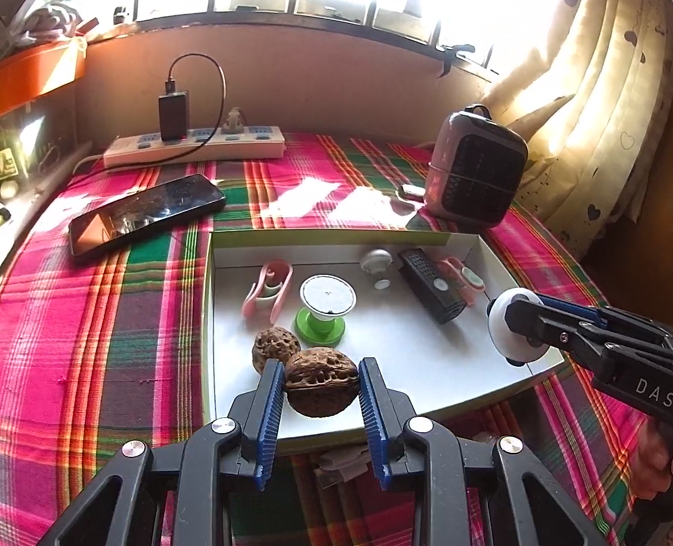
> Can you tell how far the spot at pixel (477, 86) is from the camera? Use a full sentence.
The camera is separated from the spot at pixel (477, 86) by 503 mm.
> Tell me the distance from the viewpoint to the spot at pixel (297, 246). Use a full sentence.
The picture puts the spot at pixel (297, 246) at a depth of 224 mm.
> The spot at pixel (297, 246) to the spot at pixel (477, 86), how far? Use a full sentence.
A string stretched from the spot at pixel (297, 246) to the spot at pixel (477, 86) would measure 572 mm.
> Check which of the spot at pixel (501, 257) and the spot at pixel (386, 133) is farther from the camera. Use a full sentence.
As for the spot at pixel (501, 257) and the spot at pixel (386, 133), the farther away is the spot at pixel (386, 133).
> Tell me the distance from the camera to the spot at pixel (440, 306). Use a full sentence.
From the lens, the spot at pixel (440, 306) is about 210 mm away.
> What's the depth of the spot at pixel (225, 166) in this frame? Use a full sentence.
Relative to the camera, the spot at pixel (225, 166) sits at a depth of 345 mm.
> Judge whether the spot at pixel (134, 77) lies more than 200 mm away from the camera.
Yes
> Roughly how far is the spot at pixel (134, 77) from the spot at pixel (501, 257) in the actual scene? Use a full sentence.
Between the spot at pixel (134, 77) and the spot at pixel (501, 257), the distance is 623 mm.
